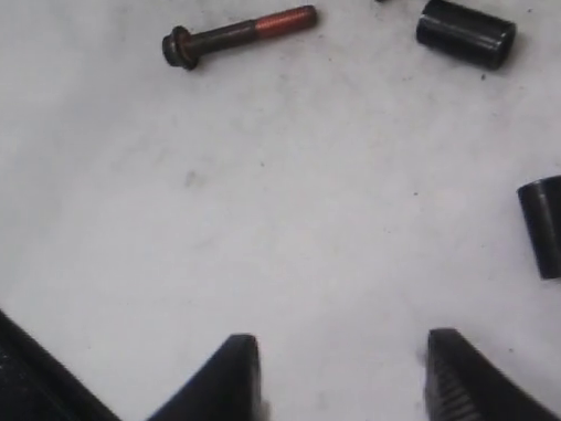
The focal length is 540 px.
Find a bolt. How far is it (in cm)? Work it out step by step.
Pixel: (241, 35)
Endpoints: (162, 51), (312, 27)
Size in pixels = sqrt((312 - 162)^2 + (51 - 27)^2) = 152 px
Real size: about 7.2 cm
Depth = focal length * real size / size in pixels = 540 * 7.2 / 152 = 25.6 cm
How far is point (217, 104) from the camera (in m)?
0.26
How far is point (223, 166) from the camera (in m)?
0.26
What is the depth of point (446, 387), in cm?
10.2
